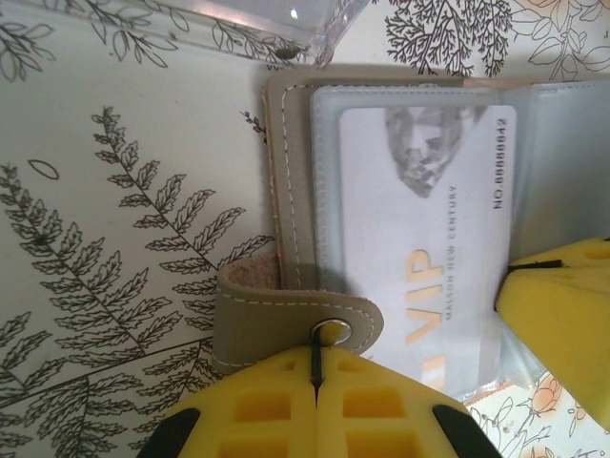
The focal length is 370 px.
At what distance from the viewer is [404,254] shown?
96 mm

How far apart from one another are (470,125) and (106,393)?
10.7 cm

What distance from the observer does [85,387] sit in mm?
76

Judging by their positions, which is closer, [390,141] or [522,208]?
[390,141]

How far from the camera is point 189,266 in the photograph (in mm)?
82

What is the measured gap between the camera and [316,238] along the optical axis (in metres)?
0.089

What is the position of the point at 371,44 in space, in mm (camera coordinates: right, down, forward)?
(16, -47, 94)

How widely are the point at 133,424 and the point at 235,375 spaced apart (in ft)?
0.090

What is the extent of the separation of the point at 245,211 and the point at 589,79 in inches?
5.39

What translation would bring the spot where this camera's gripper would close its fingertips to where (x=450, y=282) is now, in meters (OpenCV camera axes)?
(0.038, -0.019, 0.010)

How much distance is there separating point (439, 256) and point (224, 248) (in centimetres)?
5.7

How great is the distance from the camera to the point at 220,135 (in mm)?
81

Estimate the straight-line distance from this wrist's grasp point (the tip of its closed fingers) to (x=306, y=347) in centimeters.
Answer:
0.9

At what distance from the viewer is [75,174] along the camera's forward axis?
0.070 meters

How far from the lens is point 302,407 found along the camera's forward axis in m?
0.063

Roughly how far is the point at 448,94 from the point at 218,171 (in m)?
0.060

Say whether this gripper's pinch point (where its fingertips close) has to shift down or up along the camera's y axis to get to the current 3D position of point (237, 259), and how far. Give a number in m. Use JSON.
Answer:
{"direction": "up", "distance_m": 0.028}

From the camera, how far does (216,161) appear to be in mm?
81

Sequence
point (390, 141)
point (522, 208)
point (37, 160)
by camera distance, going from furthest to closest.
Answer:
point (522, 208), point (390, 141), point (37, 160)

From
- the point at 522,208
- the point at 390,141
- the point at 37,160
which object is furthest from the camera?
the point at 522,208

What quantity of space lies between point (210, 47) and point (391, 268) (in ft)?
0.217

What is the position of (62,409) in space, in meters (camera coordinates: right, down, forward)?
(-0.050, 0.036, 0.074)

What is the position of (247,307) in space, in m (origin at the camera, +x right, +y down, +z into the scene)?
(-0.013, 0.016, 0.078)

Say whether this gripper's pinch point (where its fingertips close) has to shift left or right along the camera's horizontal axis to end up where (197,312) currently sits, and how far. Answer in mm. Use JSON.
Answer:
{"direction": "left", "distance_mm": 27}

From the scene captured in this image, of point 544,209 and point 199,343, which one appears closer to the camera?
point 199,343

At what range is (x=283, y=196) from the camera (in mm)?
87

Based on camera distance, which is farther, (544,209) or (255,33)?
(544,209)
